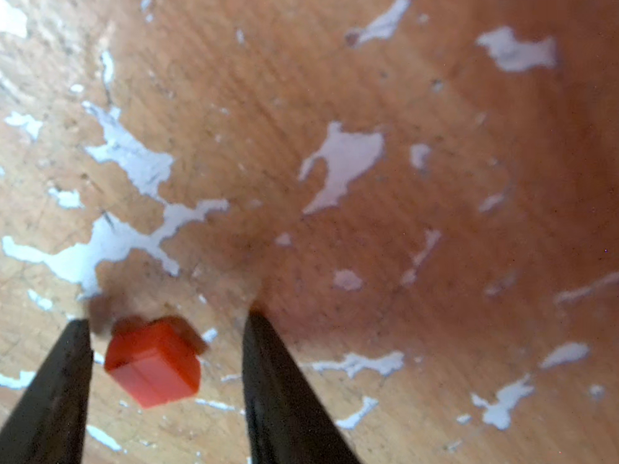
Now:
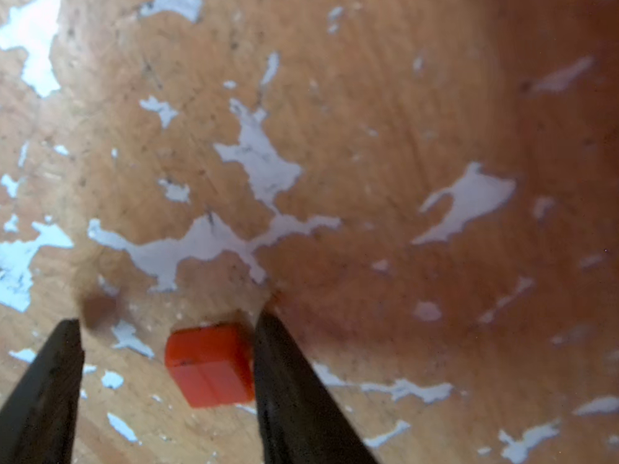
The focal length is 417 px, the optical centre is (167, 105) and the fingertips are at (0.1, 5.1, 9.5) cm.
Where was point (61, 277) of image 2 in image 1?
out of view
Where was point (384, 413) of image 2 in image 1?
[346, 391]
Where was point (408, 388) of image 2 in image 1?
[360, 361]
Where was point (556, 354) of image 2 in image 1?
[496, 306]
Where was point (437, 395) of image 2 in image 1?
[392, 365]
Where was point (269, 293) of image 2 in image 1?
[188, 284]
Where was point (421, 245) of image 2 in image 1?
[314, 213]
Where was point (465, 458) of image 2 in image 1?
[447, 428]
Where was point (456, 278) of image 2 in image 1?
[362, 242]
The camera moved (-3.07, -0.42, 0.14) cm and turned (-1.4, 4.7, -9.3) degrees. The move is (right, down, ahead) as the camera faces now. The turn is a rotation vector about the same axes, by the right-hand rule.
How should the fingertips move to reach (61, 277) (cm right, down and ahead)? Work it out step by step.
In image 1: out of view, so can't triangulate
Depth ~ 9.5 cm
Right of the camera ~ -2.4 cm
Down from the camera ~ 3.7 cm
From the fingertips = (right, down, depth) - fingertips = (-2.4, 3.7, 9.5) - (0.1, 5.1, 9.5) = (-2.5, -1.4, 0.0) cm
Would the fingertips close on that exact spot? maybe
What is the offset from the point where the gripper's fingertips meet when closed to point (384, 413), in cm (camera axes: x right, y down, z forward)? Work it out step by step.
In image 1: (346, 391)
Lens distortion: small
Corrected for the turn = (346, 391) rotated by (1.4, -4.7, 9.3) degrees = (259, 390)
Disparity in x = 259 - 384 = -125 px
Pixels from centre = 259 - 167 = 92 px
Depth = (focal length * move right - pixels from centre * move ahead) / disparity = (417 * (-3.07) - 92 * 0.14) / (-125) = (-1280.19 - 12.88) / (-125) = -1293.07 / (-125) = 10.3 cm
Right of the camera ~ 5.4 cm
Down from the camera ~ 7.1 cm
From the fingertips = (right, down, depth) - fingertips = (5.4, 7.1, 10.3) - (0.1, 5.1, 9.5) = (5.3, 2.0, 0.8) cm
Would the fingertips close on that exact spot? no
